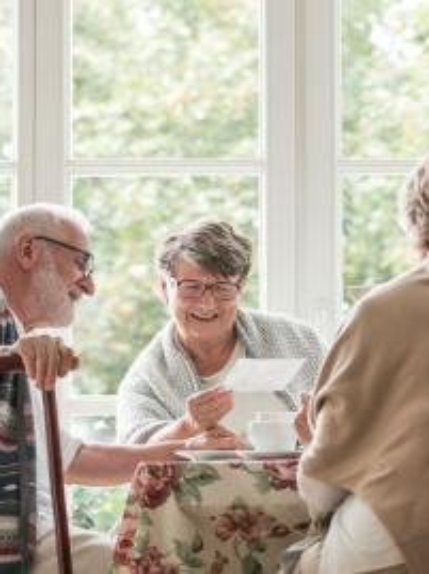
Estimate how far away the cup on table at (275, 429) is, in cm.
332.6
